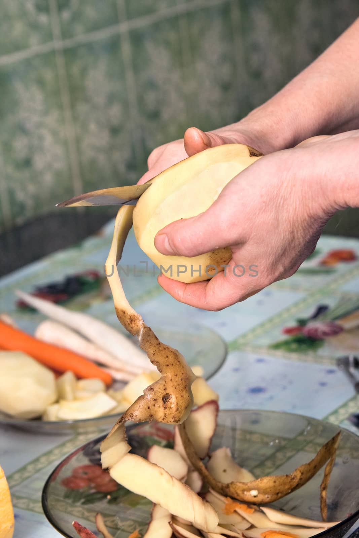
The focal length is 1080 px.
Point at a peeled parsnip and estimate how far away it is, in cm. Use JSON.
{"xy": [91, 331], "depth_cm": 108.7}
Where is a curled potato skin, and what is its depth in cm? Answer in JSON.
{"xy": [263, 484], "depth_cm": 74.5}
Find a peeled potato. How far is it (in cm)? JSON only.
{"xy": [189, 203], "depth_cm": 76.8}
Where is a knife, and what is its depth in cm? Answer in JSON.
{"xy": [108, 197], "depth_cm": 74.5}
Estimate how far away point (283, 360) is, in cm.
103.9
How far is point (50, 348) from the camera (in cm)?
103.2
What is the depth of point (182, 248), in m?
0.755
